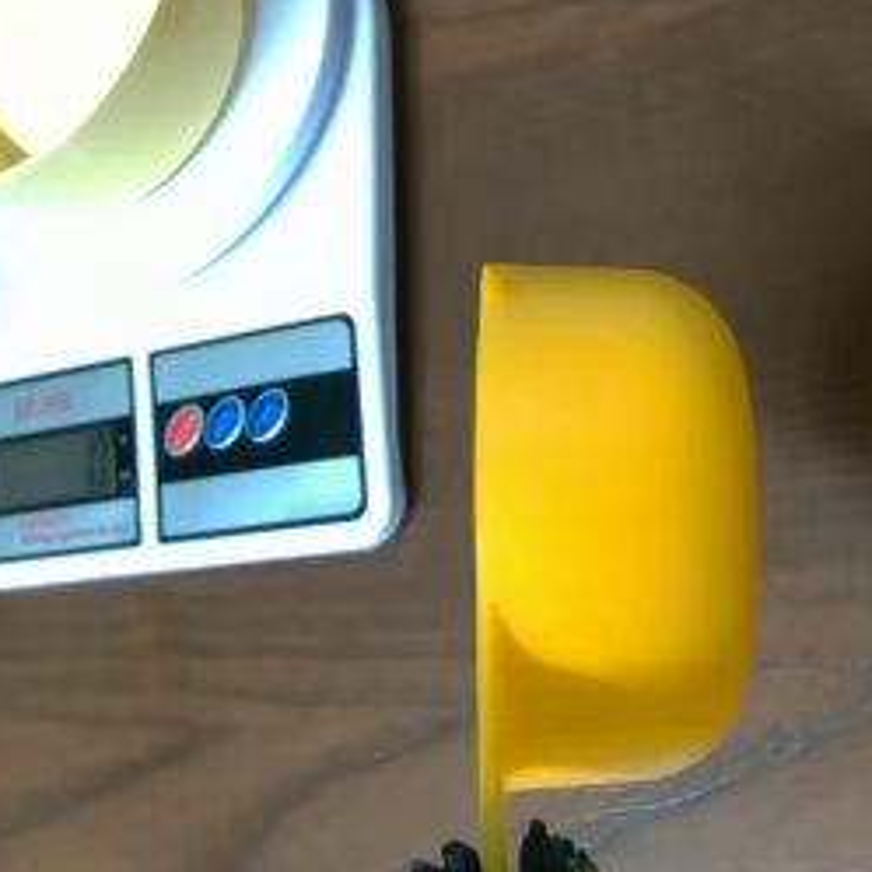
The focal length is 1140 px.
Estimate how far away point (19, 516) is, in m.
0.34
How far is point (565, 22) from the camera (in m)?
0.32
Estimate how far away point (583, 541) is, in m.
0.10
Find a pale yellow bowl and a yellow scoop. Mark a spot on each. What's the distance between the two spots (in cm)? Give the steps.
Pale yellow bowl: at (33, 54), depth ≈ 33.0 cm
Yellow scoop: at (614, 471), depth ≈ 9.9 cm
Difference across the image ≈ 19.8 cm
Depth difference = 33.0 − 9.9 = 23.1 cm
Total distance = √(difference across the image² + depth difference²) = √(19.8² + 23.1²) = 30.4 cm
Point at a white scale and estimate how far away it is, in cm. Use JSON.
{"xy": [173, 358], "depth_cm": 32.1}
